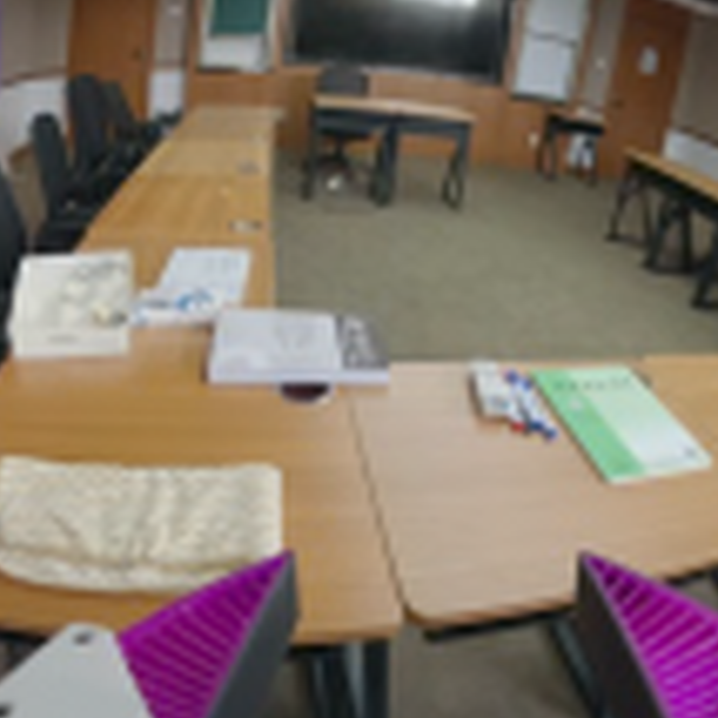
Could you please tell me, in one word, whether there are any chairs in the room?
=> Yes
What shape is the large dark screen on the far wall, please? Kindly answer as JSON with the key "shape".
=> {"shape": "rectangular"}
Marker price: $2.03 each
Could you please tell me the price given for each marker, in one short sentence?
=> The price given is $2.03 per marker.
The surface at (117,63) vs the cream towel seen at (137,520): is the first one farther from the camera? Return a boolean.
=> true
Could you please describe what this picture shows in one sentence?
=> A gripper with purple inner surfaces faces wooden tables holding a cream cloth, books or boxes, markers and a green booklet, in a room with black chairs and a large dark screen on the far wall.
